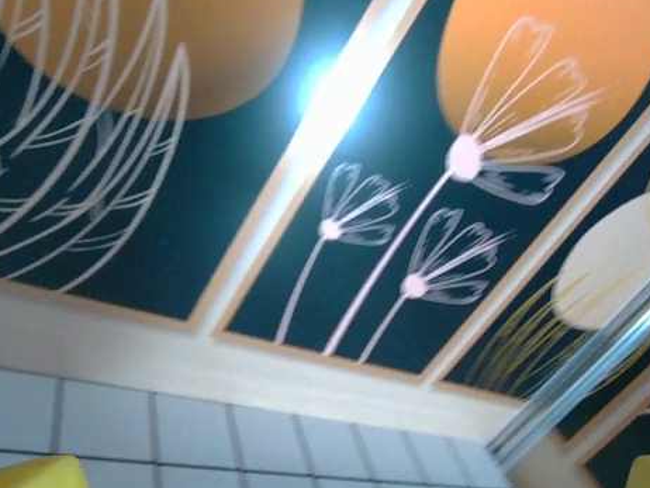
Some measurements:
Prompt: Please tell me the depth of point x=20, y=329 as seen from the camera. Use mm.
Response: Looks like 553 millimetres.

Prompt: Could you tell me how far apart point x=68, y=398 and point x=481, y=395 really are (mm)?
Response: About 595 millimetres, straight-line.

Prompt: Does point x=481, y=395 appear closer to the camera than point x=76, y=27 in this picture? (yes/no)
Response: no

